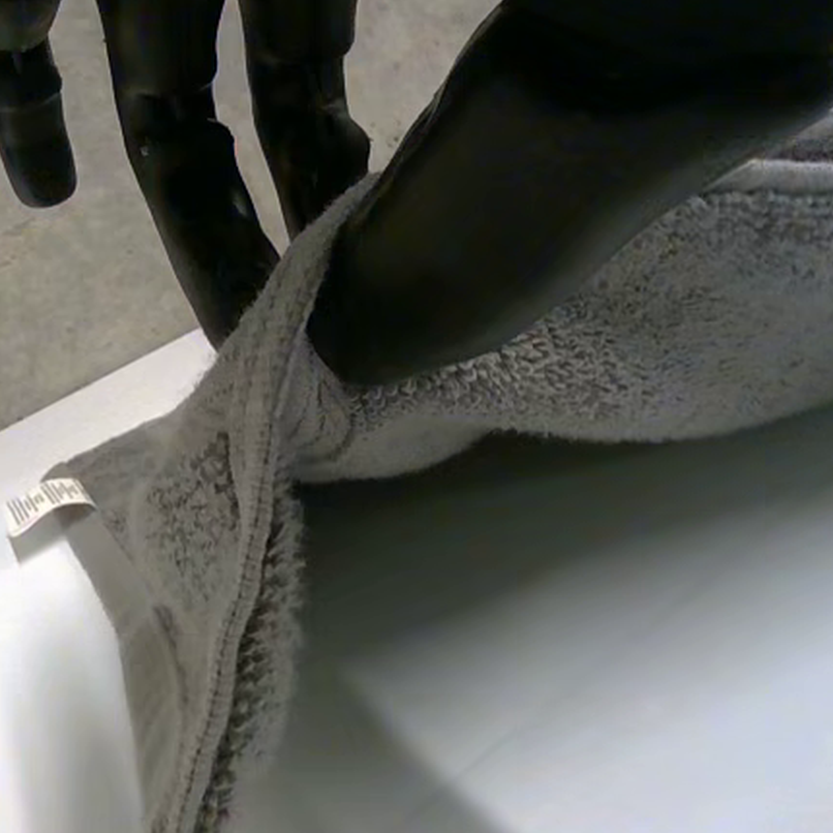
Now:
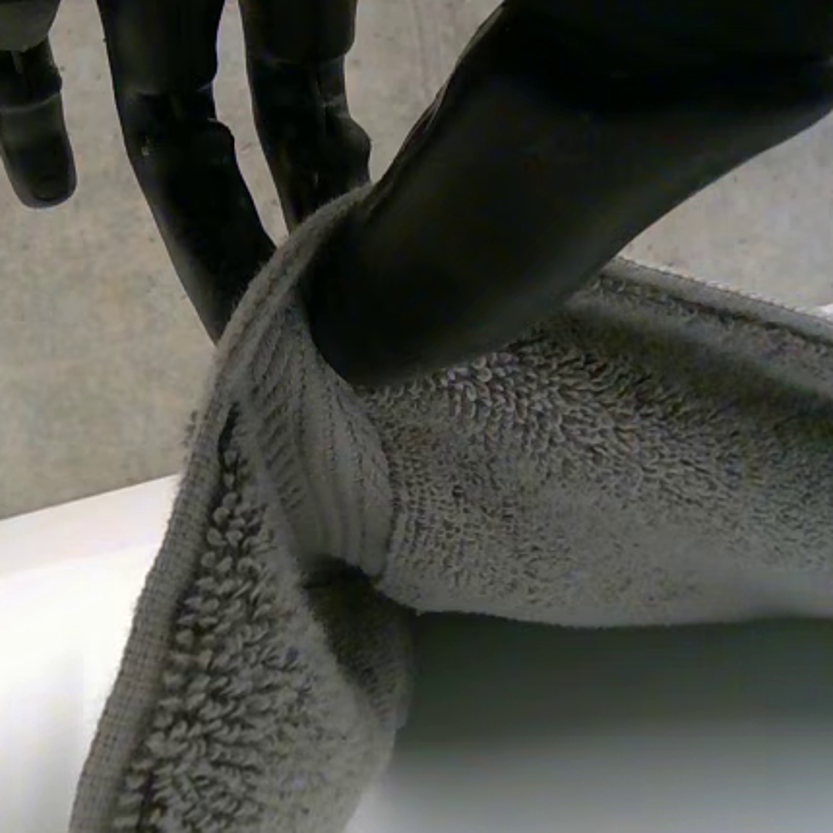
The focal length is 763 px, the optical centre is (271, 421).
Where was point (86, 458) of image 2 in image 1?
out of view
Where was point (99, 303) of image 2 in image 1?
out of view
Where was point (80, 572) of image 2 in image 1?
out of view
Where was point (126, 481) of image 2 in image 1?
out of view
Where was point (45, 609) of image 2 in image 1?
out of view
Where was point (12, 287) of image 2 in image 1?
out of view
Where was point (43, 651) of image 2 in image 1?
out of view
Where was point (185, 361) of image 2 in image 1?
out of view
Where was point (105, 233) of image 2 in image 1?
out of view
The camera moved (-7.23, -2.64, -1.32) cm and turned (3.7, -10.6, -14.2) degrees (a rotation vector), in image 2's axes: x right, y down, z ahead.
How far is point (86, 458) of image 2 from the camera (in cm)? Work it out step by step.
Match in image 1: out of view, so can't triangulate
Depth by eye: about 67.0 cm
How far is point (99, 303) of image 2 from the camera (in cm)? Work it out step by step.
Match in image 1: out of view, so can't triangulate
Depth by eye: about 64.3 cm
